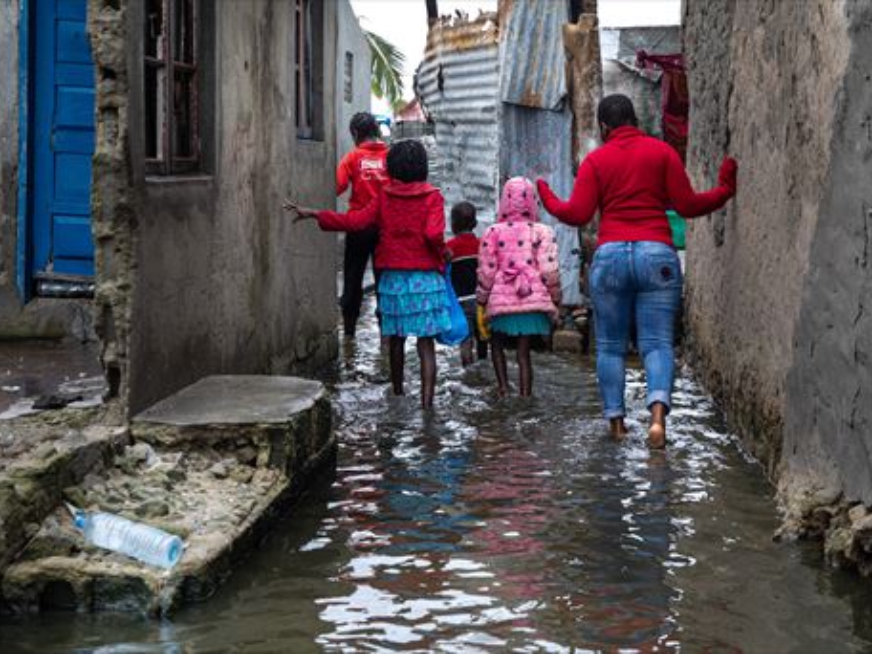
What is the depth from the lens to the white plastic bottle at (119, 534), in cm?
526.2
